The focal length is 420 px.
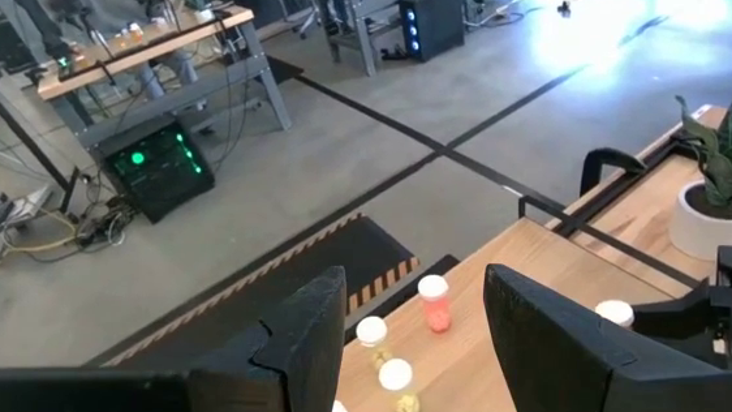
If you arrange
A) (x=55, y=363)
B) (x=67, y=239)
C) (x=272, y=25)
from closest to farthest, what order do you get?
(x=55, y=363), (x=67, y=239), (x=272, y=25)

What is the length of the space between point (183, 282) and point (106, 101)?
143.9 cm

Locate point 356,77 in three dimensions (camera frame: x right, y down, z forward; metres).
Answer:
(-0.078, -1.052, 3.475)

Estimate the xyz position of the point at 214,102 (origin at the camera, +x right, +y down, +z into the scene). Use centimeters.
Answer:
(-108.7, -74.3, 305.2)

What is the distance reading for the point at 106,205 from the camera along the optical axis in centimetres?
273.4

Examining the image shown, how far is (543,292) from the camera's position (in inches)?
3.36

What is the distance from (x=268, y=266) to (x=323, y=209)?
1.419 feet

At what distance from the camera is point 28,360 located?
1.886 meters

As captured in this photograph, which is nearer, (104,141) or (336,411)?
(336,411)

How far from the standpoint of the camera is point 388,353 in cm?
41.4

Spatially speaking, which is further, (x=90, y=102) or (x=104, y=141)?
(x=90, y=102)

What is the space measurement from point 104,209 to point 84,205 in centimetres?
23.3

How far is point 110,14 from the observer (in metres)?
2.653

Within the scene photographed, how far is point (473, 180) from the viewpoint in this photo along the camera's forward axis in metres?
2.141

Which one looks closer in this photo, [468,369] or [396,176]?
[468,369]

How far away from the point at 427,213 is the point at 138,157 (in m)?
1.642

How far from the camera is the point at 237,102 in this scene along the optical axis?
3043 millimetres

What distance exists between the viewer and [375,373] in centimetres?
40.5

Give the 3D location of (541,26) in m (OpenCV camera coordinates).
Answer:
(1.444, -1.474, 3.436)

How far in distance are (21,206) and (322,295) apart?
137.96 inches

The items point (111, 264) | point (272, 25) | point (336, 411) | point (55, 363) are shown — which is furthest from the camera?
point (272, 25)

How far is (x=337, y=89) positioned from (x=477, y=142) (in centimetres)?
142.2

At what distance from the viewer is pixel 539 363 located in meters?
0.075
